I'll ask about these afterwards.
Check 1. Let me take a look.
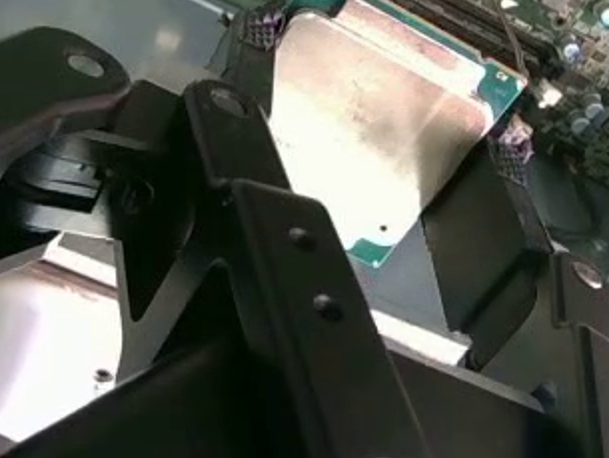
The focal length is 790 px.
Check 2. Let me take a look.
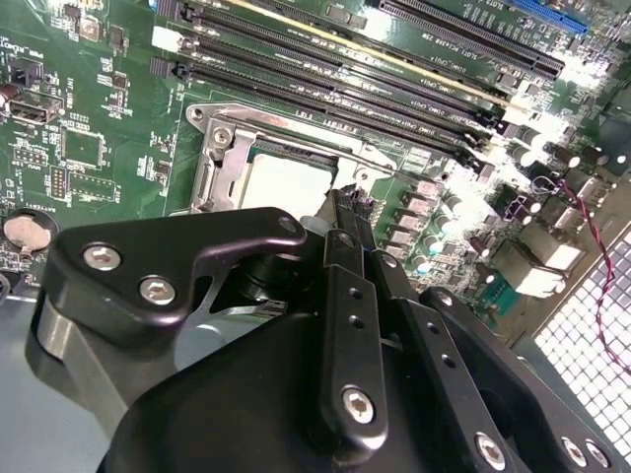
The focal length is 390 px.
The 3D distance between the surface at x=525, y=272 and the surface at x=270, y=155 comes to 15 cm.
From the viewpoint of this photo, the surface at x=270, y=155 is 18 cm away.
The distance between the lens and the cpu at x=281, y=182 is 19 cm.
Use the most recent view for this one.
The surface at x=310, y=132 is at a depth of 18 cm.
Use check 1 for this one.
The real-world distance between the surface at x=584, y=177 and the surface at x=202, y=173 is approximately 30 cm.
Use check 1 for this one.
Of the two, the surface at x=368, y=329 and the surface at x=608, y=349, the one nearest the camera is the surface at x=368, y=329.
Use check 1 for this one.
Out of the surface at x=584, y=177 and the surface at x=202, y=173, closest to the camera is the surface at x=202, y=173.
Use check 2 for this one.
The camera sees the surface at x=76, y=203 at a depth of 19 cm.
